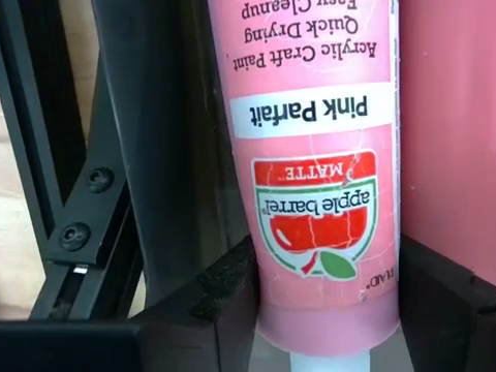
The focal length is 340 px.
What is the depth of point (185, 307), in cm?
6.1
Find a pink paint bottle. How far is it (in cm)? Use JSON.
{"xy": [307, 51], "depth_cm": 6.4}
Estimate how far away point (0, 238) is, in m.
0.191
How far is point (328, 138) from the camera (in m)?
0.068
